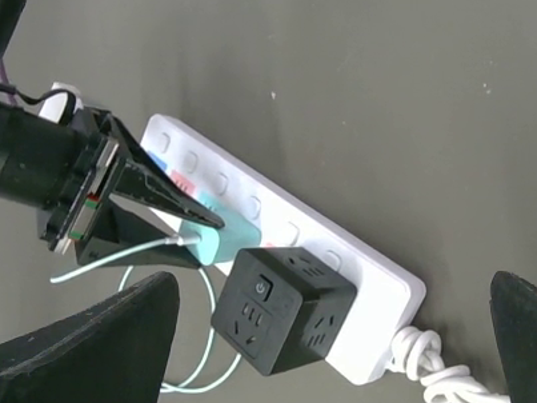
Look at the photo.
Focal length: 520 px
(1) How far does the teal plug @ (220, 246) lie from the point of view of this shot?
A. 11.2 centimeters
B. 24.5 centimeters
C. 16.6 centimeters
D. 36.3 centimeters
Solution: D
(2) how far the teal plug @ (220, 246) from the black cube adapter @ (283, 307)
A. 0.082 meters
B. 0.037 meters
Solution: A
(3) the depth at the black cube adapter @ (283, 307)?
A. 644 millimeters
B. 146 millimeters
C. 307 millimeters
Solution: C
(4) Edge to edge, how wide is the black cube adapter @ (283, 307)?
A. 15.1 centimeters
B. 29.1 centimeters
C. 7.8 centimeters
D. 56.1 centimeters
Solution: C
